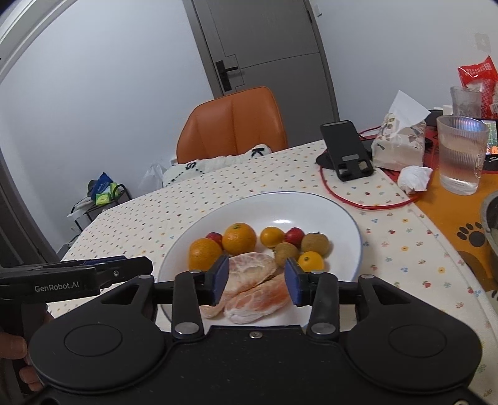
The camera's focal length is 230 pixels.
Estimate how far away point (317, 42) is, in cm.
139.0
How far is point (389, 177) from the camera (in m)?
0.332
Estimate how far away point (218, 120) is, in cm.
86.1
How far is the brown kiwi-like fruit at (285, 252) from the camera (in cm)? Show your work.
True span ≈ 2.4 cm
Edge pixels: (274, 258), (296, 247)
Span in pixels = √((296 - 274)² + (258 - 247)²) = 25 px
Depth = focal length × true span / span in pixels = 230 × 2.4 / 25 = 22.1 cm
